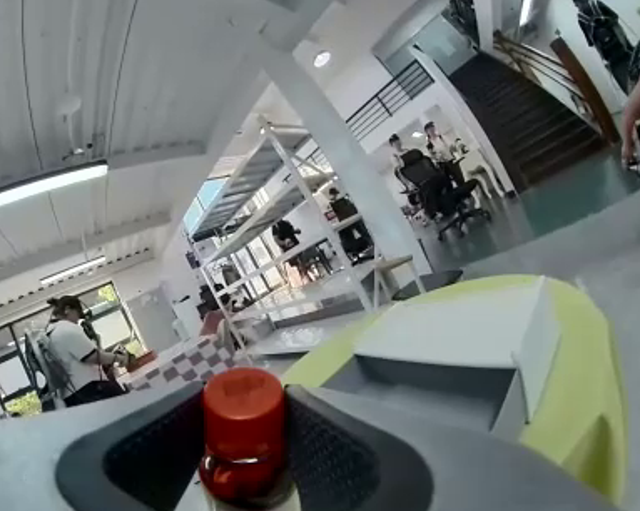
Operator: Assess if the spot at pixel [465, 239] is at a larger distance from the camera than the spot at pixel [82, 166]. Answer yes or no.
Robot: Yes
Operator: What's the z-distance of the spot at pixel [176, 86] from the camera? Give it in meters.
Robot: 1.82 m
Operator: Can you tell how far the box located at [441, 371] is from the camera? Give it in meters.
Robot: 0.26 m
